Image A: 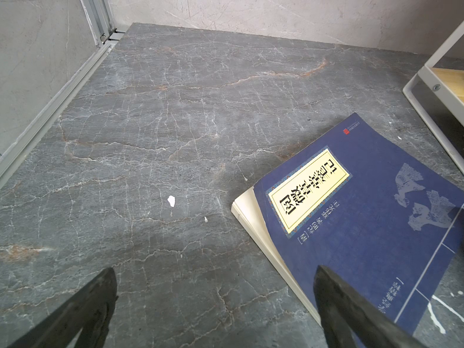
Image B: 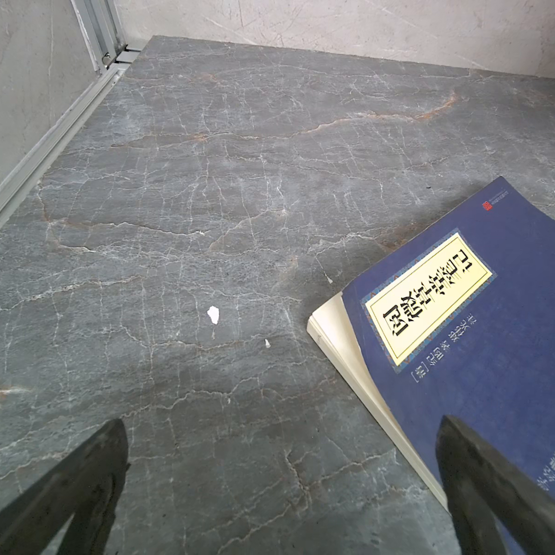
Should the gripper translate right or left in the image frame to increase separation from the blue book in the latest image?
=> left
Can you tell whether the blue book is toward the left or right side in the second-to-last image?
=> right
